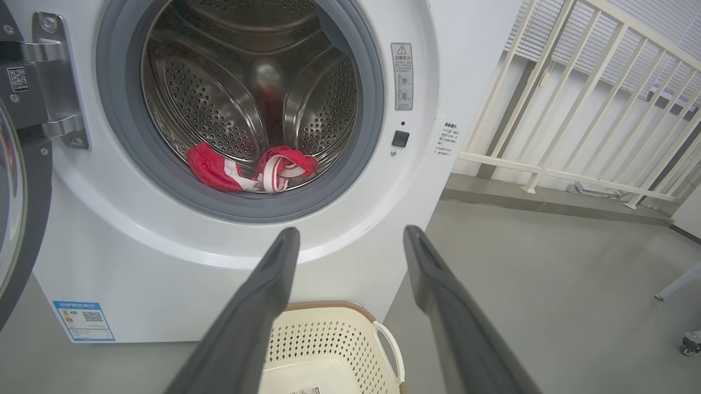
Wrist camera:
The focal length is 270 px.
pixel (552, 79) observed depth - 118.0 cm.
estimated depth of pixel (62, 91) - 25.9 cm.
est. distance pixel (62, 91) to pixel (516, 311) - 104.9 cm.
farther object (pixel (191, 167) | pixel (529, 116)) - Pixel (529, 116).
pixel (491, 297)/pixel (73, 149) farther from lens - Pixel (491, 297).
